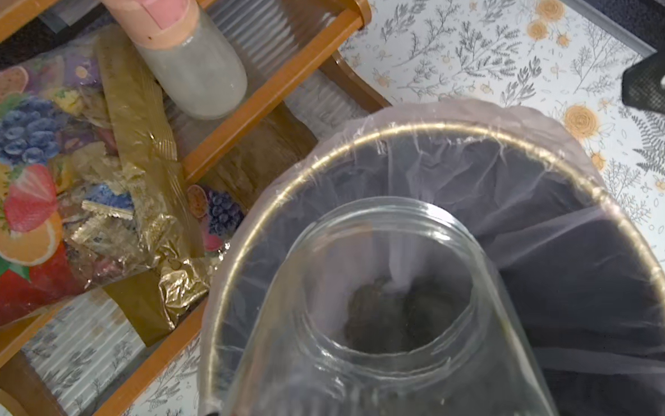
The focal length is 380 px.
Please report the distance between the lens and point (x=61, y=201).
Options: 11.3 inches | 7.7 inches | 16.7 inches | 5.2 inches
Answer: 11.3 inches
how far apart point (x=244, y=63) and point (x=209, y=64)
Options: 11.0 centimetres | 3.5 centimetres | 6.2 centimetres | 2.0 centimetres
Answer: 6.2 centimetres
